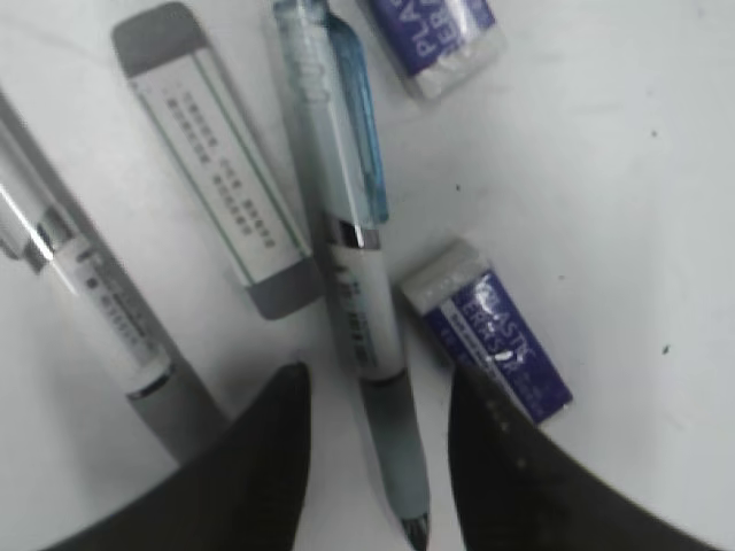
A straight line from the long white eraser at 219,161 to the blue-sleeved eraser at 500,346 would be 7 cm long.
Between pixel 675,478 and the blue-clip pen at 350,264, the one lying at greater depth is pixel 675,478.
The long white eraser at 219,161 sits 11 cm from the camera.
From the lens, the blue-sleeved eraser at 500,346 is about 13 cm away.
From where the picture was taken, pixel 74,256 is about 11 cm away.
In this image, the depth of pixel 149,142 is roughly 11 cm.
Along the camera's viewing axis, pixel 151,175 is 12 cm out.
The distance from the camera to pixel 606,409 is 15 cm.
